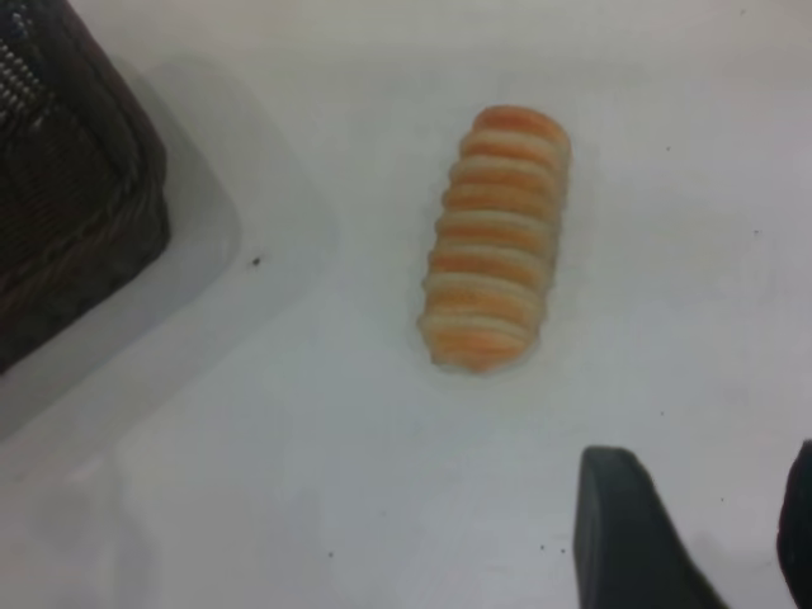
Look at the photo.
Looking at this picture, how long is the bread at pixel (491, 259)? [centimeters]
14.2 cm

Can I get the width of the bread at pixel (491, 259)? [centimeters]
6.2 cm

